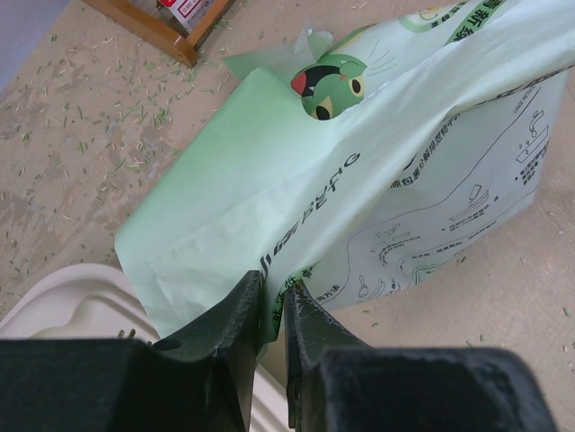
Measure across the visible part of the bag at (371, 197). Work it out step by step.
Real span ≈ 15.2 cm
Endpoints: (317, 56), (406, 287)
Span in the image = √((406 − 317)² + (287 − 56)²) = 248 px
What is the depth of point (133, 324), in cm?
21.3
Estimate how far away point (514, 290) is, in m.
0.265
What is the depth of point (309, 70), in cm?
21.8
